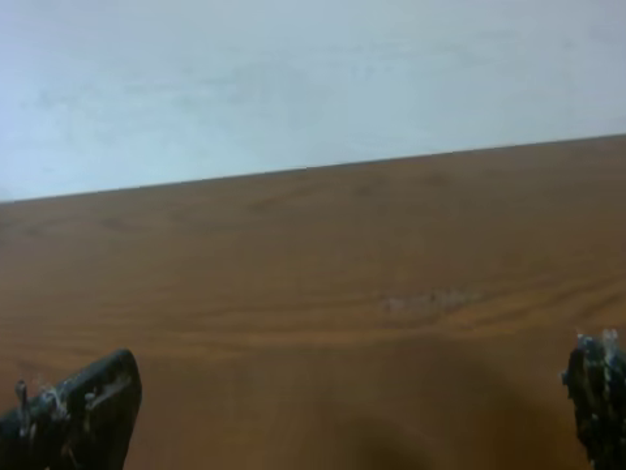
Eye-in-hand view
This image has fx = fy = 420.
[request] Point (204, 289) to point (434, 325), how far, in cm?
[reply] 22.2 cm
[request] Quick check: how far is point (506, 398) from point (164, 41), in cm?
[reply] 55.6 cm
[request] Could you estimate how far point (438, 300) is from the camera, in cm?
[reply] 35.0 cm
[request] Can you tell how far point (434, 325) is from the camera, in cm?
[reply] 32.7 cm
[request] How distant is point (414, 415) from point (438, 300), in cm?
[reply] 11.1 cm
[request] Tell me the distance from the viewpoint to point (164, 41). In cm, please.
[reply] 55.5 cm
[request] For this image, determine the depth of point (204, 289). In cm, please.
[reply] 42.0 cm
